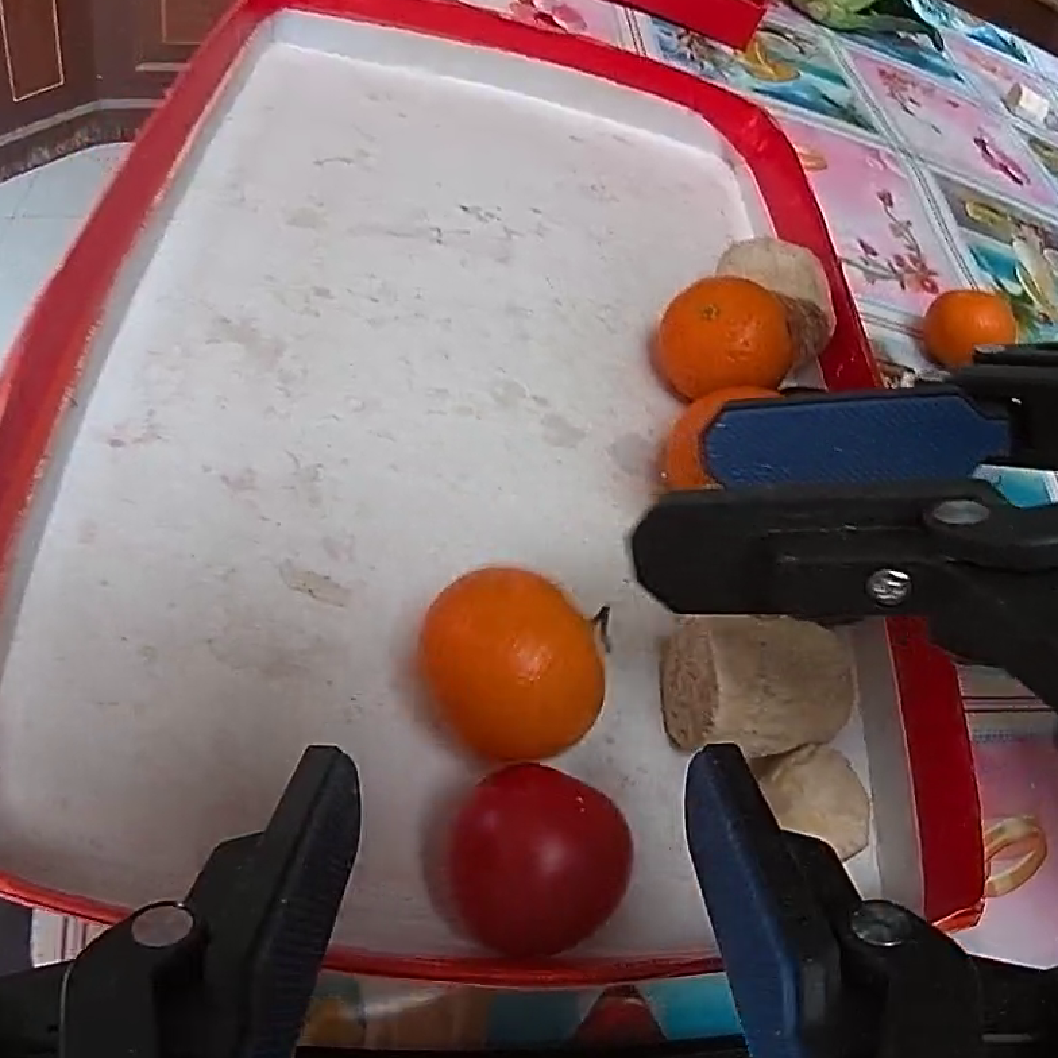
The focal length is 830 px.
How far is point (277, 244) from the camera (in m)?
0.208
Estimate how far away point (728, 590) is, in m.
0.117
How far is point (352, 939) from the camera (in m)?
0.132
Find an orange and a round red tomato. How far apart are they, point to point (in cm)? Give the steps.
Orange: pixel (512, 665), depth ≈ 14.1 cm
Round red tomato: pixel (535, 842), depth ≈ 12.6 cm
Offset in the image plane ≈ 2.7 cm
Depth offset = 14.1 − 12.6 = 1.5 cm
Total distance = √(offset in the image plane² + depth offset²) = √(2.7² + 1.5²) = 3.1 cm
